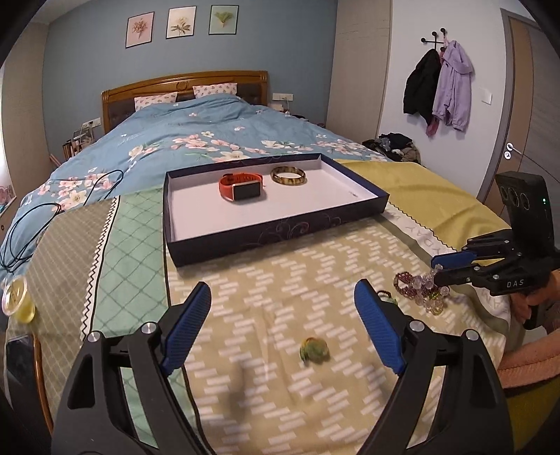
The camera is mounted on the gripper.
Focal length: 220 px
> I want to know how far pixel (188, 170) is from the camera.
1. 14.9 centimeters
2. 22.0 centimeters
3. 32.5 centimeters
3
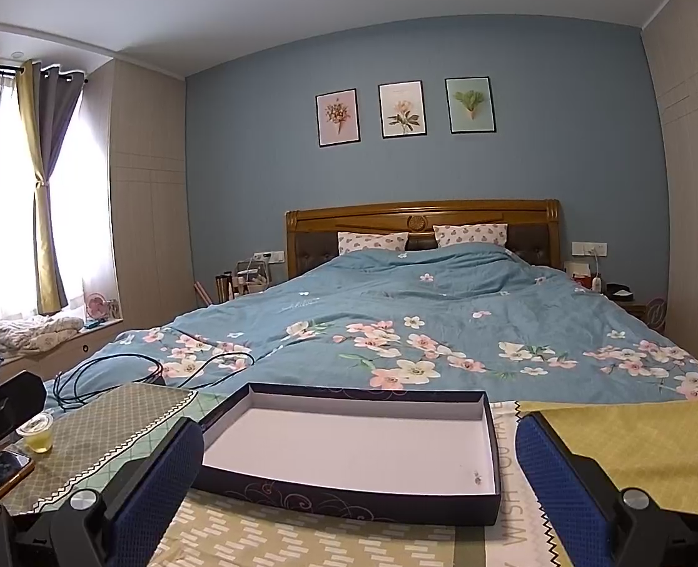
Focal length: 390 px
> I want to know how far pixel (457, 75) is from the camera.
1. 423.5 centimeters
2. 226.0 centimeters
2
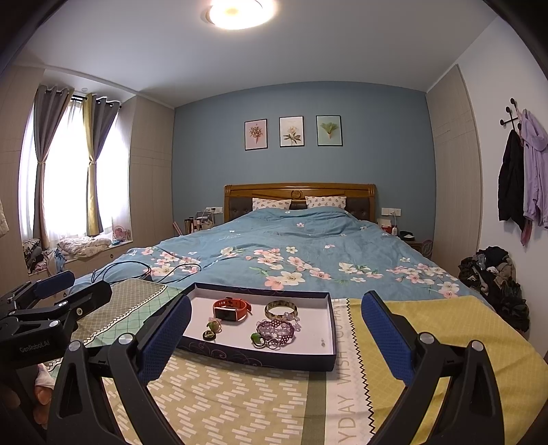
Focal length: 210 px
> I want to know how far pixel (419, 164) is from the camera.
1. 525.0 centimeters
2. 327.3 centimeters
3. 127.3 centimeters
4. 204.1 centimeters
4
